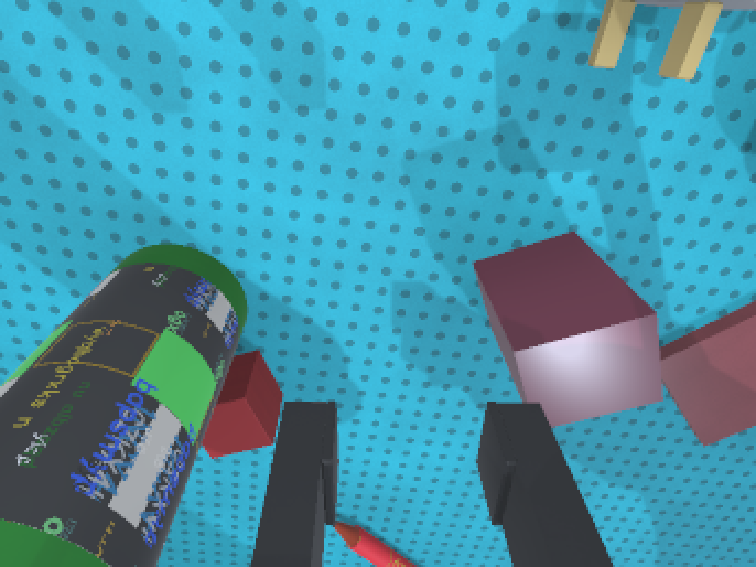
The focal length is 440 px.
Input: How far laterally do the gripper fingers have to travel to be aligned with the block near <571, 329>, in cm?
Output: right 4.9 centimeters
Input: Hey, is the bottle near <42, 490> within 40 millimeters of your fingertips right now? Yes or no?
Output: no
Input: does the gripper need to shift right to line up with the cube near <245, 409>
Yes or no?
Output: no
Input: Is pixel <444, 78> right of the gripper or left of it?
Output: right
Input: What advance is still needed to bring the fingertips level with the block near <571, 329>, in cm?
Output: 3.2 centimeters
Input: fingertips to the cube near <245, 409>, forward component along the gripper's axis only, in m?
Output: 0.053 meters
